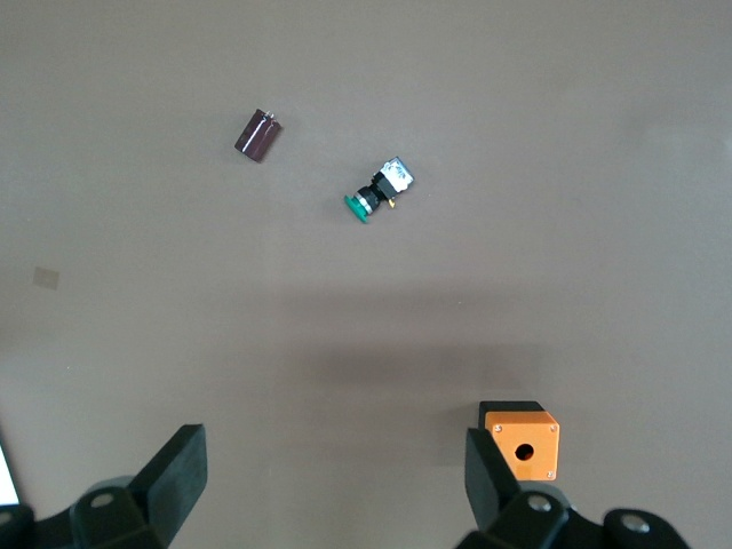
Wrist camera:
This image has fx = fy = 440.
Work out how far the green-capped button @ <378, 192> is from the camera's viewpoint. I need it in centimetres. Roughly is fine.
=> 50 centimetres
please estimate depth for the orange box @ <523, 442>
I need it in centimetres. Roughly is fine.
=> 51 centimetres
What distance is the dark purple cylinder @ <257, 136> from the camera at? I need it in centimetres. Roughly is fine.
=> 50 centimetres
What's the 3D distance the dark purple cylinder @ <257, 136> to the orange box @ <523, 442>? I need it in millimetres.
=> 461 millimetres
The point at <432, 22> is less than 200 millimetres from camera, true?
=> no
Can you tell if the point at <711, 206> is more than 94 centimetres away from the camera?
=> no
